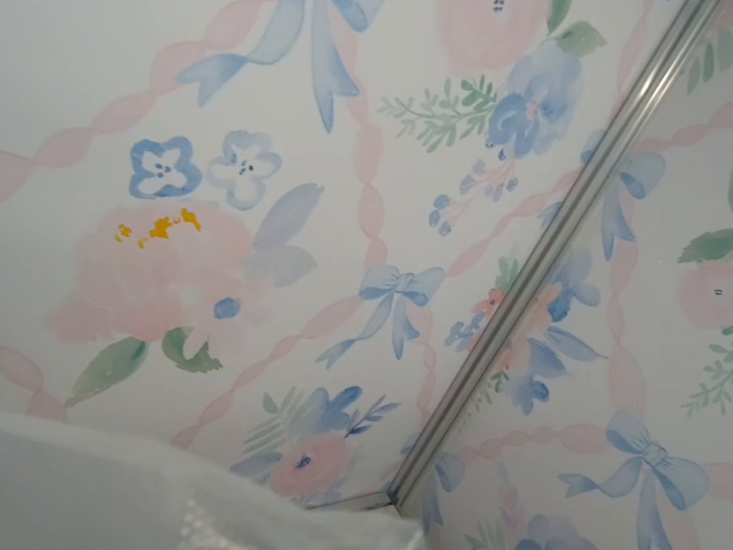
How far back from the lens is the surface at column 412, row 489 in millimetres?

1052 mm

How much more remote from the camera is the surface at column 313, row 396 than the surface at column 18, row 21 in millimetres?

389 mm

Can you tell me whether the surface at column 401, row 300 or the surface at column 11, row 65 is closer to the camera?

the surface at column 11, row 65

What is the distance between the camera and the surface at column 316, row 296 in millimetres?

684 mm

